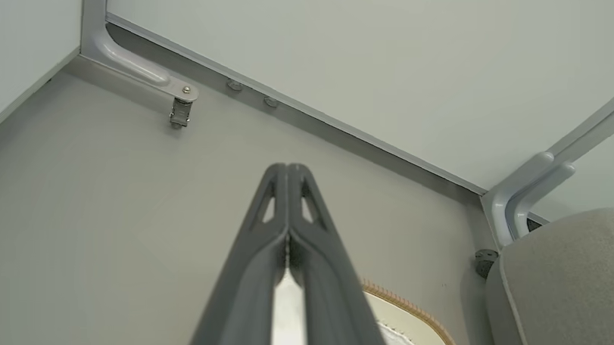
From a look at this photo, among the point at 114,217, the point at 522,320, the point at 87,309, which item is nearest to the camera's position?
the point at 87,309

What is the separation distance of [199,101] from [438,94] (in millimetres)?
482

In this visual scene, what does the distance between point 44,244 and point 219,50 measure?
1.480 ft

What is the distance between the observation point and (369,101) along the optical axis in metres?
0.762

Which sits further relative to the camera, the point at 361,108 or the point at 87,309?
the point at 361,108

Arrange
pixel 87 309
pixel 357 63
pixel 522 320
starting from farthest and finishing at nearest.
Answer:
pixel 357 63 > pixel 522 320 > pixel 87 309

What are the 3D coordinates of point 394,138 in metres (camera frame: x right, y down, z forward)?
(0.191, -0.076, 0.822)

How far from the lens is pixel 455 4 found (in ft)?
2.023

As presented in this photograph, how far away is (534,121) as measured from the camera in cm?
76.9

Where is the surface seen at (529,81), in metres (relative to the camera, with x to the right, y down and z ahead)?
(0.415, -0.171, 0.707)

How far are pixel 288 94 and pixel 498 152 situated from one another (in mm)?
475

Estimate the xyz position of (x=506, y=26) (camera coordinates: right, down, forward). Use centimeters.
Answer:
(33.9, -24.9, 63.8)

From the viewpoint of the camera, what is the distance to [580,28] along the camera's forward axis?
0.632m

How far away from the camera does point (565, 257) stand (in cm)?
59.3

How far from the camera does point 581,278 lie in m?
0.557

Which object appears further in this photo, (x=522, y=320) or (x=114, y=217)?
(x=522, y=320)

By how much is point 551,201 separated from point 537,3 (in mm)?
517

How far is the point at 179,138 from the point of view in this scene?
2.190ft

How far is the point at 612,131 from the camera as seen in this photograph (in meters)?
0.771

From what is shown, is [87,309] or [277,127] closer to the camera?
[87,309]

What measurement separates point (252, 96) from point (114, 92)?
0.982 ft

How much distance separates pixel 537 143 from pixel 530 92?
0.446 feet

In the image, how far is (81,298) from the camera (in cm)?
44.0
